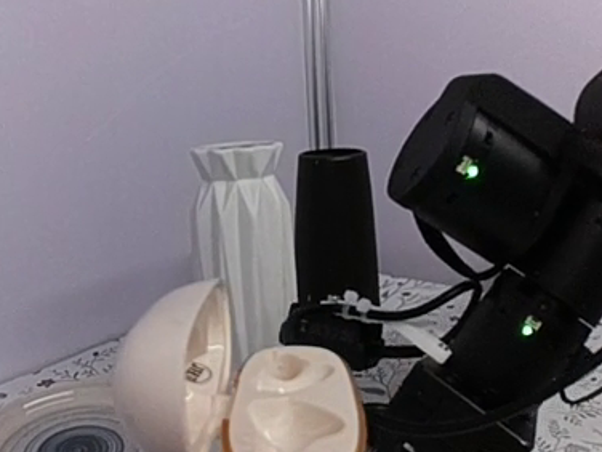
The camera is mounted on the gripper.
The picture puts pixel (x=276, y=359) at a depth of 10.3 cm.
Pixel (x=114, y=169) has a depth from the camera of 62.0 cm.
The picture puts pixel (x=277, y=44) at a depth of 81.5 cm.
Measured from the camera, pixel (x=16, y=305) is 53.7 cm away.
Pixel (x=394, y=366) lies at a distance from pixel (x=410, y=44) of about 48.2 cm.
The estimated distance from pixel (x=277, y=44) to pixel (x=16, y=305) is 53.6 cm.
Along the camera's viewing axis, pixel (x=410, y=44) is 77.7 cm out.
